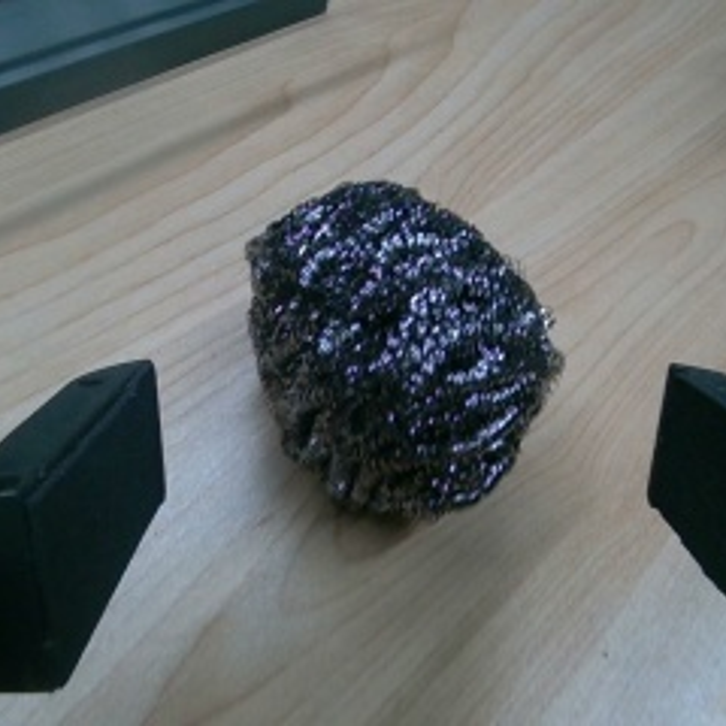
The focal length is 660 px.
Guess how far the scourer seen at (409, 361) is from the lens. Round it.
about 0.10 meters

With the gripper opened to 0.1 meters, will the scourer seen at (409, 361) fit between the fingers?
yes

